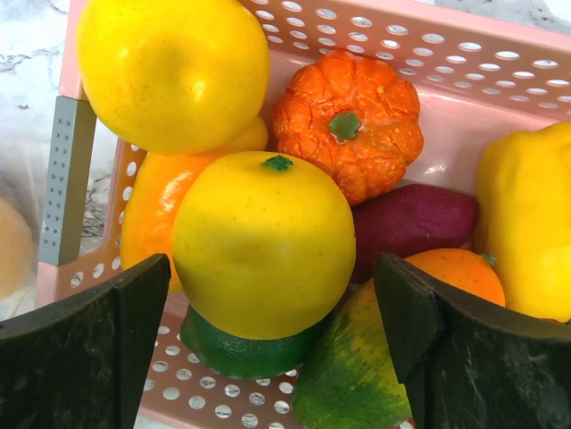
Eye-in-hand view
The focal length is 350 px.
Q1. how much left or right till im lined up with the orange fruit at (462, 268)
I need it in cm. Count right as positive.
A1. +7.9

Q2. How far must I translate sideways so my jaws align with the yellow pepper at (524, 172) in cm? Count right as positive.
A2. +11.7

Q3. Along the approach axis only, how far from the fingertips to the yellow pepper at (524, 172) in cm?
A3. 3.6

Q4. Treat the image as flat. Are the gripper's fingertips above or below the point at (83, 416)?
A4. above

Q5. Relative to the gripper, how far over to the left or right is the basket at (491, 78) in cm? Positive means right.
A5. +10.8

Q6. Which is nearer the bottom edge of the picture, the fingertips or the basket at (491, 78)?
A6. the fingertips

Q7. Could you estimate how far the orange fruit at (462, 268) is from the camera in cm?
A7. 14.4

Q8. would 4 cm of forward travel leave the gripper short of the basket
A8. yes

